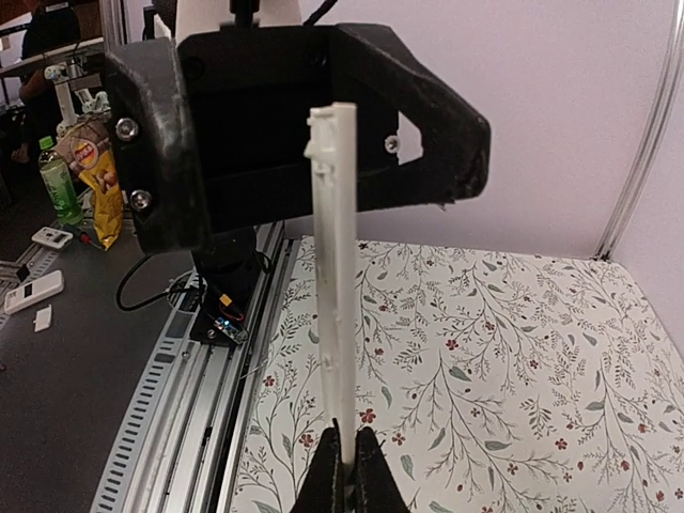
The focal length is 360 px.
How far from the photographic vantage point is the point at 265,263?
1.965ft

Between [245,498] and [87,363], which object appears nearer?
[245,498]

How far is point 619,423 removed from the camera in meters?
0.363

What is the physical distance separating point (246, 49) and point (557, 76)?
61.8 cm

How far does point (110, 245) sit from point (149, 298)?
0.643ft

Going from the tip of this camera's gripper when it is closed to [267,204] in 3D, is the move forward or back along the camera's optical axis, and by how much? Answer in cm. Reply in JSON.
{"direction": "forward", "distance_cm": 3.1}

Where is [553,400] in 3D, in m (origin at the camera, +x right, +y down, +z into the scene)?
(0.280, 0.195, 0.406)

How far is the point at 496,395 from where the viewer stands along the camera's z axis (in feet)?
1.368

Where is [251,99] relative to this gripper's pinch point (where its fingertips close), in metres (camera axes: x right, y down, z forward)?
(-0.033, -0.105, 0.021)

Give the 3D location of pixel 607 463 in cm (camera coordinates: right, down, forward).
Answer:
(33.2, 26.3, 32.2)

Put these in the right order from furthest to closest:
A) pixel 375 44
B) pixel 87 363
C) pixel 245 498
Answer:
pixel 87 363 > pixel 245 498 > pixel 375 44

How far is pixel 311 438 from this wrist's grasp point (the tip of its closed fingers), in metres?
0.319

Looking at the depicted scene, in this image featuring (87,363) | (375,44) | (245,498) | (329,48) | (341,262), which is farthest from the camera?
(87,363)

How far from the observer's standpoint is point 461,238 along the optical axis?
2.348 ft

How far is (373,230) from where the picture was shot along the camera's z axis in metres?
0.716

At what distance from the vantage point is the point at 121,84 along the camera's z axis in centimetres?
7.1

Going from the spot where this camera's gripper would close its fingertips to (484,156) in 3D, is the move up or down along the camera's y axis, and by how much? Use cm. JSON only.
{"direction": "up", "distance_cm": 7.1}

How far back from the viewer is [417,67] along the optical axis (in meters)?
0.078

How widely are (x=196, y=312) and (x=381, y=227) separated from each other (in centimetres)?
38.2

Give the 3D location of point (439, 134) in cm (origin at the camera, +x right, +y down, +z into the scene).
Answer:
(2.0, -2.5, 7.0)

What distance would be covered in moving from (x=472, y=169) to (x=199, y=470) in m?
0.408

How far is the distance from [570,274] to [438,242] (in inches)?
10.94

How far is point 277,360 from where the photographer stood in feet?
1.490

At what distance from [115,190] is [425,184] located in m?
0.727

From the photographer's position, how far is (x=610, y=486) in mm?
297

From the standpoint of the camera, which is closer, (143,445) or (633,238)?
(143,445)

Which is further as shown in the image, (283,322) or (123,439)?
(283,322)
